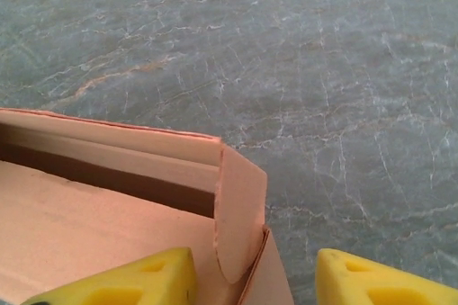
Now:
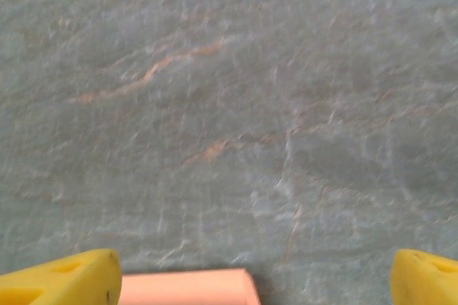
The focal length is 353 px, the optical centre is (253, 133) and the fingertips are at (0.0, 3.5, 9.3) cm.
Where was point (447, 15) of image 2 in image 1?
[392, 38]
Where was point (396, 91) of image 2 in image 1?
[347, 105]
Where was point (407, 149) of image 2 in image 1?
[361, 163]
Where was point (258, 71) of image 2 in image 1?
[203, 87]
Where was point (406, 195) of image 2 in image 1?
[363, 210]
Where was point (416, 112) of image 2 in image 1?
[368, 125]
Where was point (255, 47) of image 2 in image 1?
[201, 64]
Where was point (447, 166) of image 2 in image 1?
[404, 179]
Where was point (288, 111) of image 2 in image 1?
[234, 126]
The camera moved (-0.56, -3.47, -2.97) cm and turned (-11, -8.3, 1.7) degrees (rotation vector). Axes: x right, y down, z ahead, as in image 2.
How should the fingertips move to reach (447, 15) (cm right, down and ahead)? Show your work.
In image 1: (392, 38)
Lens distortion: small
Corrected for the turn = (392, 38) rotated by (11, 8.3, -1.7) degrees = (465, -56)
Shift in y = -56 - 15 = -71 px
Pixels from centre = -56 - 133 = -189 px
Depth = (focal length * move down - pixels from centre * move ahead) / shift = (353 * (-3.47) - (-189) * (-2.97)) / (-71) = (-1224.91 - 561.33) / (-71) = -1786.24 / (-71) = 25.2 cm
Right of the camera: about 14.1 cm
Down from the camera: about -8.5 cm
From the fingertips = (right, down, depth) - fingertips = (14.1, -8.5, 25.2) - (0.0, 3.5, 9.3) = (14.1, -12.0, 15.9) cm
Between the fingers? no
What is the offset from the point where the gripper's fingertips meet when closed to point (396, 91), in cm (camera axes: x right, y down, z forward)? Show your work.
In image 1: (347, 105)
Lens distortion: small
Corrected for the turn = (347, 105) rotated by (11, 8.3, -1.7) degrees = (407, 27)
Shift in y = 27 - 91 = -64 px
Pixels from centre = 27 - 133 = -106 px
Depth = (focal length * move down - pixels from centre * move ahead) / shift = (353 * (-3.47) - (-106) * (-2.97)) / (-64) = (-1224.91 - 314.82) / (-64) = -1539.73 / (-64) = 24.1 cm
Right of the camera = (x - centre x) * depth / focal length = (396 - 253) * 24.1 / 353 = 9.8 cm
Down from the camera = (y - centre y) * depth / focal length = (91 - 133) * 24.1 / 353 = -2.9 cm
From the fingertips = (right, down, depth) - fingertips = (9.8, -2.9, 24.1) - (0.0, 3.5, 9.3) = (9.8, -6.4, 14.8) cm
Between the fingers? no
